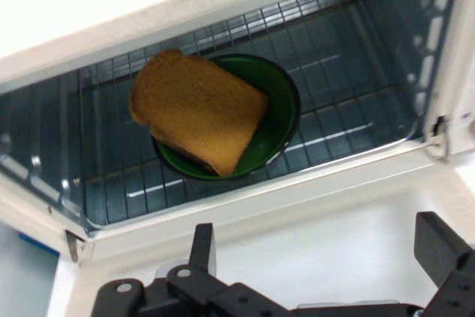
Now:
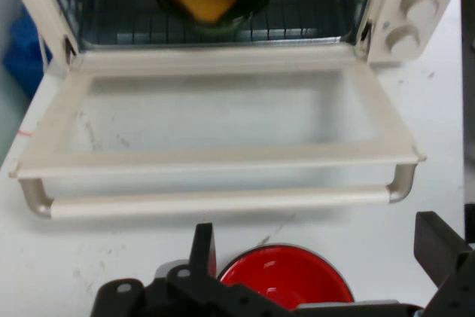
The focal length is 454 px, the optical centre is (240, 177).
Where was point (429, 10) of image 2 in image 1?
out of view
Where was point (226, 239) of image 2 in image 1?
out of view
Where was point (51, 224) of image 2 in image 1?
out of view
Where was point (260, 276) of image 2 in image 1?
out of view
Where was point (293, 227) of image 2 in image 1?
out of view
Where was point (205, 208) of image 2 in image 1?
out of view
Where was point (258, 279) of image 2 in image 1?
out of view
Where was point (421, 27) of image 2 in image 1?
out of view
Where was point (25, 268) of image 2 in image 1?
out of view
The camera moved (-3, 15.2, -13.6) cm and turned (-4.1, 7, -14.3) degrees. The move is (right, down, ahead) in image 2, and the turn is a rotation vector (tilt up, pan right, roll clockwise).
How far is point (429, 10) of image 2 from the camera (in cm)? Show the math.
Same point in image 1: out of view, so can't triangulate
Depth by eye ≈ 54.0 cm
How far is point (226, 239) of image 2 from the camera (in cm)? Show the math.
Same point in image 1: out of view, so can't triangulate
Depth by eye ≈ 53.3 cm
